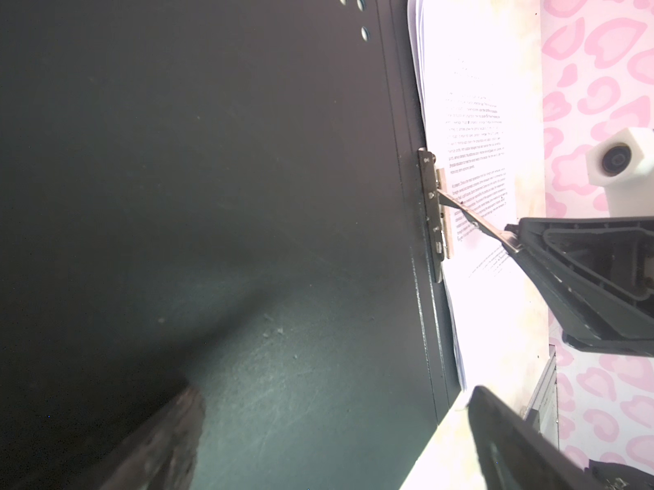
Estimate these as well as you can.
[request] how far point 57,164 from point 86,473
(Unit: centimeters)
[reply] about 7.1cm
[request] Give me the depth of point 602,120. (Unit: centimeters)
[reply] about 50.5cm
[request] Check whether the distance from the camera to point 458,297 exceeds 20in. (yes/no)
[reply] no
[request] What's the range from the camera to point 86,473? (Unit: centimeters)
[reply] about 6.2cm
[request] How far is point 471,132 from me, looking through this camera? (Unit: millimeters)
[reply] about 268mm
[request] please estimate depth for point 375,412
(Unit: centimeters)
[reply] about 16.6cm
